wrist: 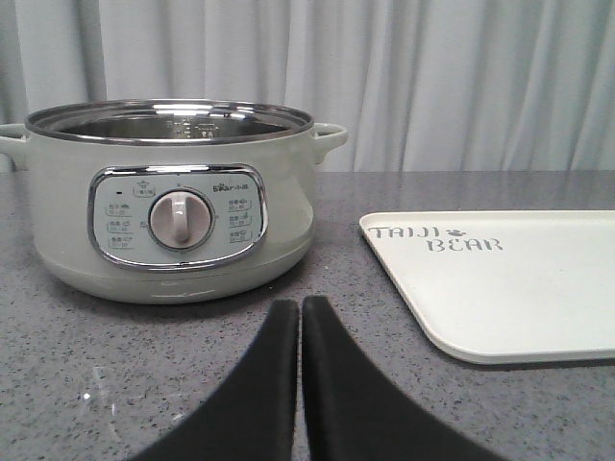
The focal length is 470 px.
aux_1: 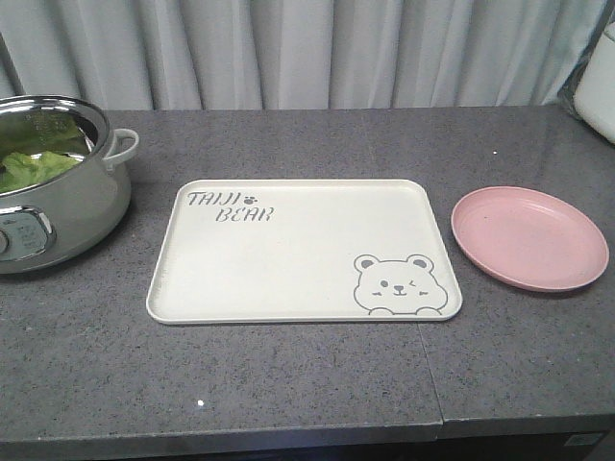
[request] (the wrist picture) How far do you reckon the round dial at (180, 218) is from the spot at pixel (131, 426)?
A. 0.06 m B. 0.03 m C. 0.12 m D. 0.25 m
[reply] C
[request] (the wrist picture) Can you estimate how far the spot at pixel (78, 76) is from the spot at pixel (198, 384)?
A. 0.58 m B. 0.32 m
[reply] A
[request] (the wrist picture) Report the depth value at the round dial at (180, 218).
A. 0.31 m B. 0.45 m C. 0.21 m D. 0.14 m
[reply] A
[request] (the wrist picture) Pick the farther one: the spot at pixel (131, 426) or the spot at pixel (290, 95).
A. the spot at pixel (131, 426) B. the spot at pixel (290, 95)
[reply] B
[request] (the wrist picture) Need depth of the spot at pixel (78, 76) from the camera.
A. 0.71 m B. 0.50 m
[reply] A
